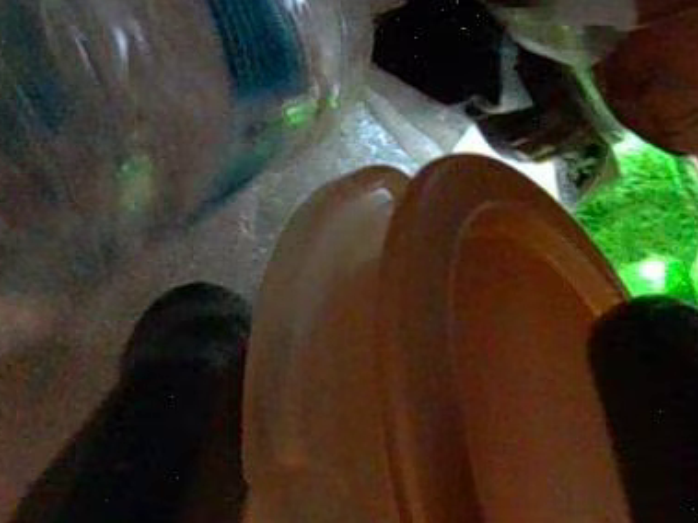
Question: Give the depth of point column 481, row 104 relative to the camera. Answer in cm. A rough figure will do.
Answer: 29 cm

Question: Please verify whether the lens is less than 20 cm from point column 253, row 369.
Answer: yes

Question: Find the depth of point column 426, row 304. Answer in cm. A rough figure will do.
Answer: 9 cm

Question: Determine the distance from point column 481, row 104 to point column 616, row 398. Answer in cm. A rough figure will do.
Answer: 21 cm

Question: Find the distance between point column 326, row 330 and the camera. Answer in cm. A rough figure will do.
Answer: 9 cm

